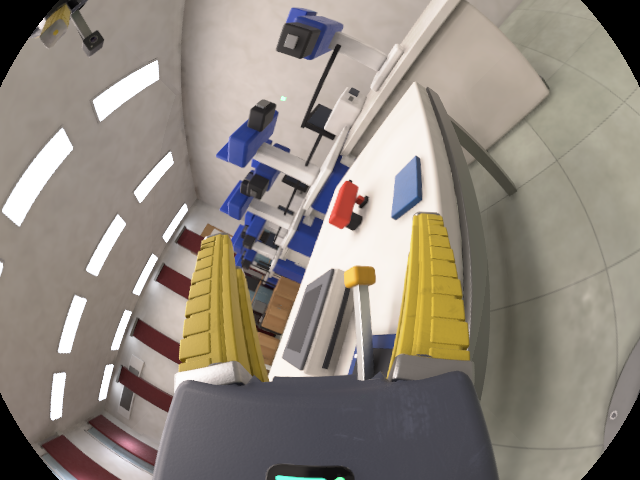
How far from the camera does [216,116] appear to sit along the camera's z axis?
3.34 metres

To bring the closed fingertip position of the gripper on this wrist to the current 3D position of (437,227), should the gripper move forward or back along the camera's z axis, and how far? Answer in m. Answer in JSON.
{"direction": "back", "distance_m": 0.038}

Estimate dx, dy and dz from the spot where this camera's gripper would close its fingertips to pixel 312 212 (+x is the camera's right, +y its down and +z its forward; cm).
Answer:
(-8.4, -30.7, 218.4)

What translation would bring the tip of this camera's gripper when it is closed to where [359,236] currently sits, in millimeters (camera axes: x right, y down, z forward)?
(104, -15, 419)

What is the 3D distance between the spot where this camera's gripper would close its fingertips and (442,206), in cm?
24.6

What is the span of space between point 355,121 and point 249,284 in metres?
4.53

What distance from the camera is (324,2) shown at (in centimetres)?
140.5

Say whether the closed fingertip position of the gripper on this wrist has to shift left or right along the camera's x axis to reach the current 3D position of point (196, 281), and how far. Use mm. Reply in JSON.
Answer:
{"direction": "left", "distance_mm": 63}

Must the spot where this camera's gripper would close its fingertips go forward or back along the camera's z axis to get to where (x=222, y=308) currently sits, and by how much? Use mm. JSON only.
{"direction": "back", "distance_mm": 68}

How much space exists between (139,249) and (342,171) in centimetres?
528.5

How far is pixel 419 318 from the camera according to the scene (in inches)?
2.53

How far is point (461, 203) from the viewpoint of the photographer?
31.4cm

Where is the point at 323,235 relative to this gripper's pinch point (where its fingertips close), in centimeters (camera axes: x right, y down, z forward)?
(1.6, -2.8, 90.6)

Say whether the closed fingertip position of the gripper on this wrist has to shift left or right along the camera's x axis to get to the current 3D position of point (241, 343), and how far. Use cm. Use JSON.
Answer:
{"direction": "left", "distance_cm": 3.2}

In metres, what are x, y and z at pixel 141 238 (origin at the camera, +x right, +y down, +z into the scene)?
(-4.307, -0.036, 3.899)

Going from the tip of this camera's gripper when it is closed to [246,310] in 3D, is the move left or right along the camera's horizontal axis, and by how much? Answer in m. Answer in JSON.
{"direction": "left", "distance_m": 0.045}

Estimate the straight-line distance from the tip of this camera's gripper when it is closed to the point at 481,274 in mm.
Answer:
264

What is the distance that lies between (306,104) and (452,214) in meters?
3.27

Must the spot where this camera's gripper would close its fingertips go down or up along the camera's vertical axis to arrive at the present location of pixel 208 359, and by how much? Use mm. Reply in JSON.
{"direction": "down", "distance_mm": 34}

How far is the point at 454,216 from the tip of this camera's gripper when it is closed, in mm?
266
